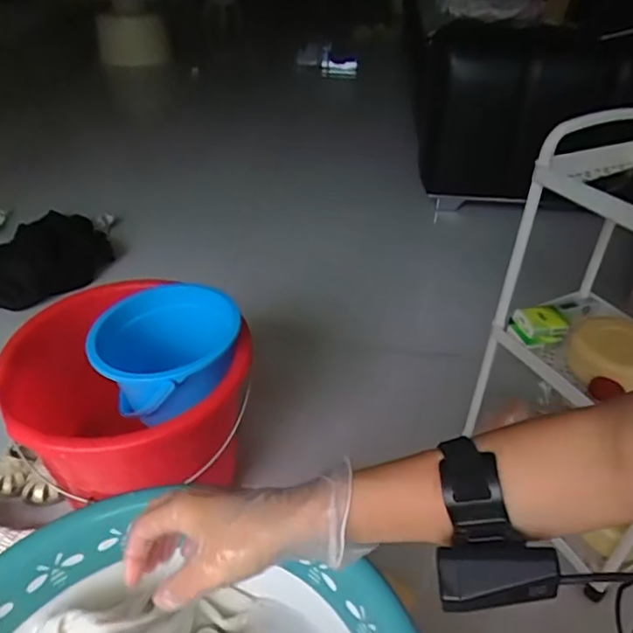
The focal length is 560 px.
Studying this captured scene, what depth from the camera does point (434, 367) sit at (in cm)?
129.6

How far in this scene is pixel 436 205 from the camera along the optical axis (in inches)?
76.72

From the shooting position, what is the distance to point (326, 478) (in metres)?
0.364

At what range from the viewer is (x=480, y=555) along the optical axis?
33.1cm

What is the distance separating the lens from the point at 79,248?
1470mm

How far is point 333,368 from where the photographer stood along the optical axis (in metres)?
1.335

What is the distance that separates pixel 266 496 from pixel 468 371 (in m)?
1.006

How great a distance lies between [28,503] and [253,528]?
70.7 centimetres

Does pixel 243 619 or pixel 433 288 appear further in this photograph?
pixel 433 288

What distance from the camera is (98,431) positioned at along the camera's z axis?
37.15 inches

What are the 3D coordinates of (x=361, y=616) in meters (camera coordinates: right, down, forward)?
(0.034, 0.228, 0.422)

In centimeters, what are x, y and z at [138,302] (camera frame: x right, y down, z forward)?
(-27.0, -2.1, 84.5)

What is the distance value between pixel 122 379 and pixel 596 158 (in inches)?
28.21

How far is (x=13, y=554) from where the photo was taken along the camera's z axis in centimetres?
43.1

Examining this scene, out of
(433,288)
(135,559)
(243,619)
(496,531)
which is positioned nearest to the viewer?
(496,531)

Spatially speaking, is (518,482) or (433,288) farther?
(433,288)

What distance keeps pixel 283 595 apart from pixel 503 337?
1.664ft

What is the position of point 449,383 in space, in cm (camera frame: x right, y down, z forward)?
(31.7, 15.9, 132.4)

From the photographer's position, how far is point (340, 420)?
1417mm

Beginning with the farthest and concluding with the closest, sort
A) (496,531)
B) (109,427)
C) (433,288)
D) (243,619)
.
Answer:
(433,288)
(109,427)
(243,619)
(496,531)

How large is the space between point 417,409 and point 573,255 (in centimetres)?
59.2

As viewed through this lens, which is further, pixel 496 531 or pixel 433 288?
pixel 433 288

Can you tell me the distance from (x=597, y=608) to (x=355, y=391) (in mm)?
690
